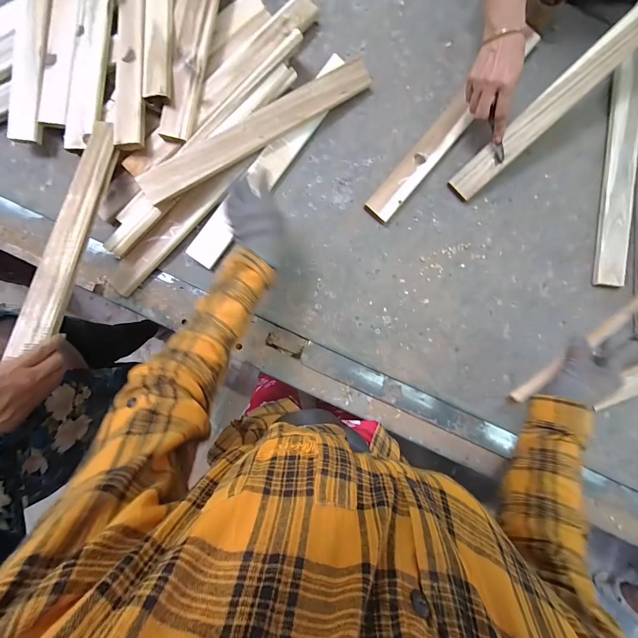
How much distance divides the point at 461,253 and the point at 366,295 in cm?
19.9

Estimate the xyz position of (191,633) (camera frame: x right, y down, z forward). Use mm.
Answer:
(-56, 138, 130)

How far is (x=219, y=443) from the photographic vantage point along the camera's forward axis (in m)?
0.446

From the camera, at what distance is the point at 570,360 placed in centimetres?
42.2

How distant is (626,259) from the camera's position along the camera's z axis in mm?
557

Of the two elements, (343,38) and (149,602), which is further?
(343,38)

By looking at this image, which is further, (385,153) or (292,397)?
(292,397)

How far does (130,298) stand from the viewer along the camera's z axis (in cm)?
55.3

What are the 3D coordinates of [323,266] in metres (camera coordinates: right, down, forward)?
(0.009, -0.098, 0.554)

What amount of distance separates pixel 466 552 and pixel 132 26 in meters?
0.877

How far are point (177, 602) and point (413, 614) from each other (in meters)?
0.119

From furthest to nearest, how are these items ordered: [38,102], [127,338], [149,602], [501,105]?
[127,338] > [38,102] > [501,105] > [149,602]

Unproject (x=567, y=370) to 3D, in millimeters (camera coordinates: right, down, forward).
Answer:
(352, 74, 420)

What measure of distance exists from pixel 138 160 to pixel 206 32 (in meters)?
0.252

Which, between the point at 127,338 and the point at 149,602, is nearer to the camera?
the point at 149,602

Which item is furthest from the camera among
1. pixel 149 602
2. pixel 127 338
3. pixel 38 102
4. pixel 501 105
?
pixel 127 338

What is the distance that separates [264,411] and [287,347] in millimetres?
131

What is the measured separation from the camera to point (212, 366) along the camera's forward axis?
356mm

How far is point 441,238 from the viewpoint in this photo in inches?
22.12

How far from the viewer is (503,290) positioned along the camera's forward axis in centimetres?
56.8

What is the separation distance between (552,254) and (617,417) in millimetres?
335

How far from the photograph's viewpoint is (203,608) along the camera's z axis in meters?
0.139

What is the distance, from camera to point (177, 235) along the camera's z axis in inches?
21.35
